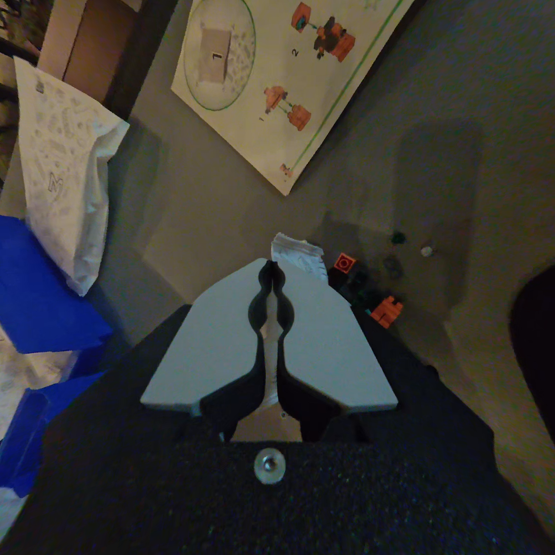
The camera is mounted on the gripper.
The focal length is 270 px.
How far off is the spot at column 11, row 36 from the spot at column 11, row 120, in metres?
0.488 m

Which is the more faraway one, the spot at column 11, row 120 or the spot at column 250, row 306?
the spot at column 11, row 120

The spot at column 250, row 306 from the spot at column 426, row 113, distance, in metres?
0.192 m

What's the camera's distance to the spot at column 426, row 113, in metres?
0.189 m

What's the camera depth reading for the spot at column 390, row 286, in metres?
0.208 m

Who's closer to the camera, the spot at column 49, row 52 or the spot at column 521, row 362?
the spot at column 521, row 362

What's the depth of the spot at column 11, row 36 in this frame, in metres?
1.616 m

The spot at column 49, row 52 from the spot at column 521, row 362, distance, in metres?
0.607 m

